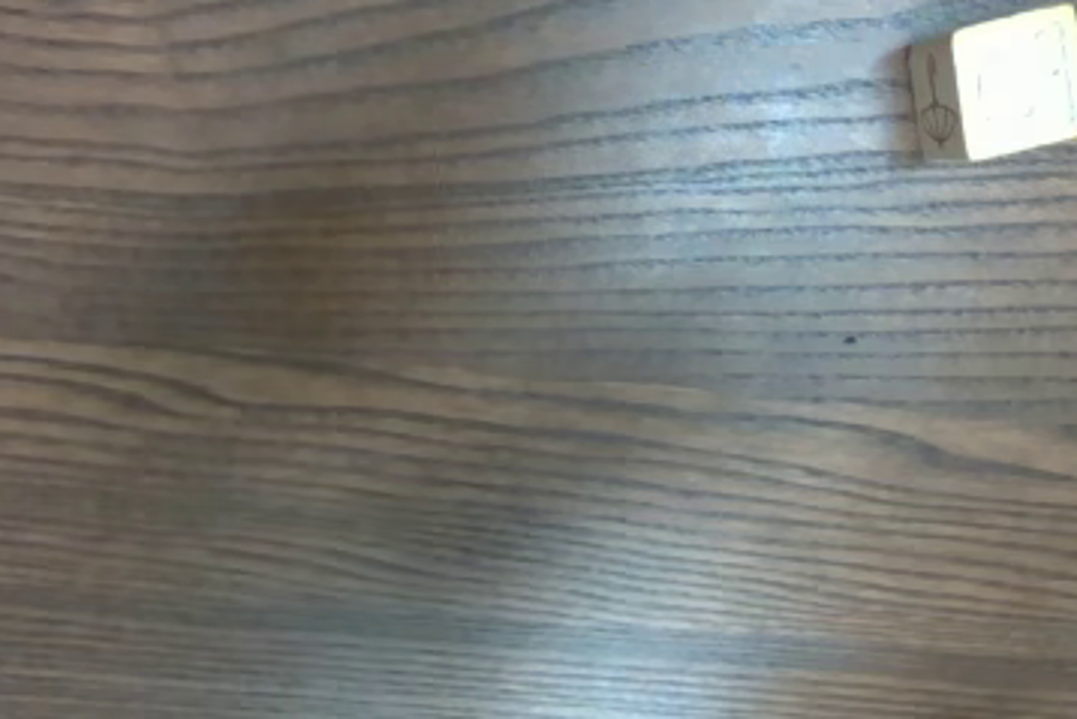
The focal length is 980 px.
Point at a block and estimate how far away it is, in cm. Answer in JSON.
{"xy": [997, 76], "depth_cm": 22.4}
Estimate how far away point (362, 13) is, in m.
0.241
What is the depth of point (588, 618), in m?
0.288
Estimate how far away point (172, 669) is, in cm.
28.4
